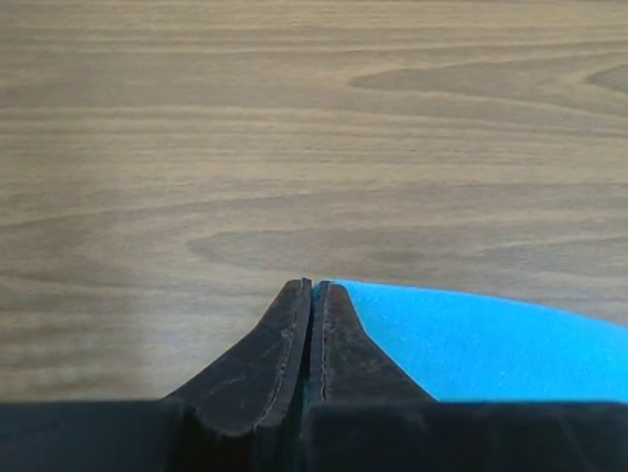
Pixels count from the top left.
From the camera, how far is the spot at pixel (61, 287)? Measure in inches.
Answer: I'd estimate 9.1 inches.
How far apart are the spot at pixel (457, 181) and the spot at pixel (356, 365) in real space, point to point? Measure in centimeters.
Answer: Just about 16.1 centimeters.
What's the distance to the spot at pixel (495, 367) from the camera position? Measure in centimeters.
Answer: Looks like 18.7 centimeters.
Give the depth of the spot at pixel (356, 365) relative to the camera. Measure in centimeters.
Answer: 9.1 centimeters, roughly.
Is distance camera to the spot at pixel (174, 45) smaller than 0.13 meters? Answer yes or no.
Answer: no
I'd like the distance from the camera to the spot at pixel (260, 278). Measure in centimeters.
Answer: 23.2 centimeters or so.
